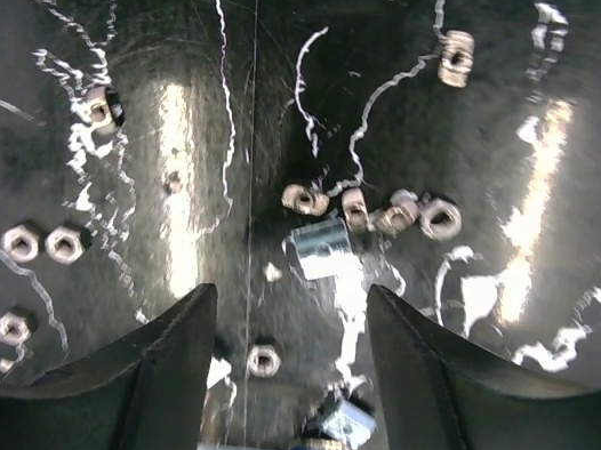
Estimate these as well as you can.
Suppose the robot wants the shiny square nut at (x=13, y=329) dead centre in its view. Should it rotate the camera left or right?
Left

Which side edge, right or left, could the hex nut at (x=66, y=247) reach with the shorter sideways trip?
Left

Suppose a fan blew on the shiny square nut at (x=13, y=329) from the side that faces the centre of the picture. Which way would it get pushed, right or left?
Left

